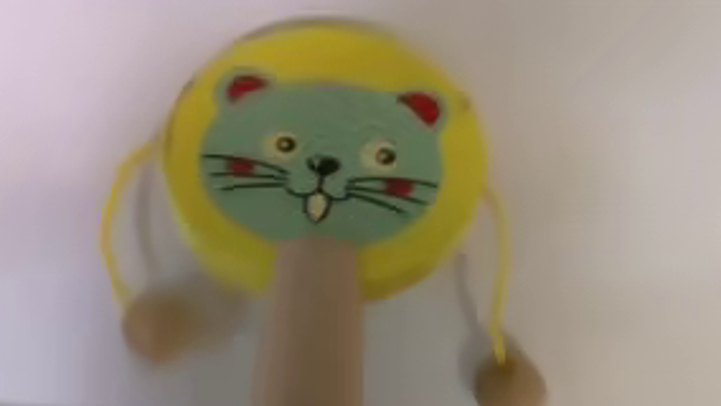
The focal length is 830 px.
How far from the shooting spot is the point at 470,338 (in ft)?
0.505

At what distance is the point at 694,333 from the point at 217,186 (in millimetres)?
91

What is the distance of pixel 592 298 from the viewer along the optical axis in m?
0.158

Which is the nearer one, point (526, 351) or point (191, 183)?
point (191, 183)

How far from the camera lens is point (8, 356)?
0.462ft

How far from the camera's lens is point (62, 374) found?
14.2cm

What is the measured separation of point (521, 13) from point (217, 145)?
2.57 inches

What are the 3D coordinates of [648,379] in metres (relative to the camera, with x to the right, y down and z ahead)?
(0.051, 0.032, 0.157)

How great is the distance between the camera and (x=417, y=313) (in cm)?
15.3

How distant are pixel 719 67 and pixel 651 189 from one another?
0.027m

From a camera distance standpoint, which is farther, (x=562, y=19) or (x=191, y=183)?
(x=562, y=19)

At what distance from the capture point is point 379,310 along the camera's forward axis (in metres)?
0.152

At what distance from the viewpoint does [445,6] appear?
16.2cm

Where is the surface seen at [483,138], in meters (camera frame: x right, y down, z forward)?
(0.020, -0.011, 0.147)

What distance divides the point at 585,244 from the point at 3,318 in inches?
4.20

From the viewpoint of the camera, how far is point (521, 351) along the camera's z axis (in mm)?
155

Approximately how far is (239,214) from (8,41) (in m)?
0.059

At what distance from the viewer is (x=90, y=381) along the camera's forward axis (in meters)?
0.143

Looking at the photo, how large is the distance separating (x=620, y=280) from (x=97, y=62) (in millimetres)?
104

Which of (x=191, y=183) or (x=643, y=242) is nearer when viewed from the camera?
(x=191, y=183)

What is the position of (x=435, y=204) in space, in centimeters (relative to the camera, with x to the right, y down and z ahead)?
(1.1, 0.0, 13.8)
